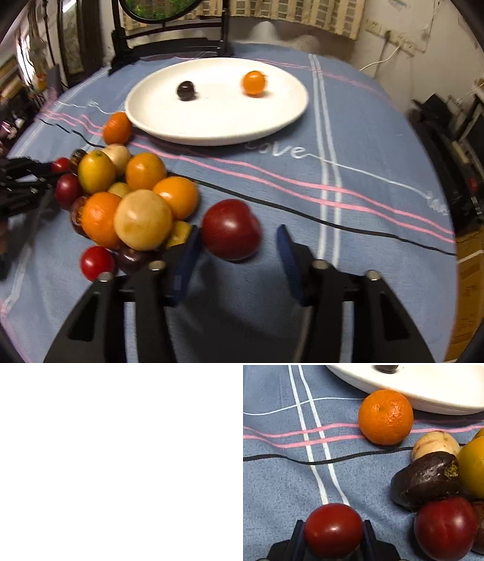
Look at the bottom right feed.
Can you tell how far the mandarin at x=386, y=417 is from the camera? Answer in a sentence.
From the lens, the mandarin at x=386, y=417 is about 15.1 cm away.
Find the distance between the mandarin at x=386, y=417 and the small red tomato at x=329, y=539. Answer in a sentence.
The actual distance between the mandarin at x=386, y=417 and the small red tomato at x=329, y=539 is close to 9.5 cm.
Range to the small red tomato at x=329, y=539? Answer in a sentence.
The photo places the small red tomato at x=329, y=539 at a depth of 9.7 cm.
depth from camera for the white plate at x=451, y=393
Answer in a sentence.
The z-distance from the camera to the white plate at x=451, y=393 is 23.7 cm.
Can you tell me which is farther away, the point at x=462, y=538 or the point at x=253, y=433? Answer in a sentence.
Given the point at x=462, y=538 and the point at x=253, y=433, the farther one from the lens is the point at x=253, y=433.
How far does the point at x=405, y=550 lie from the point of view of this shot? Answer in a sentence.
The point at x=405, y=550 has a depth from the camera of 12.1 cm.
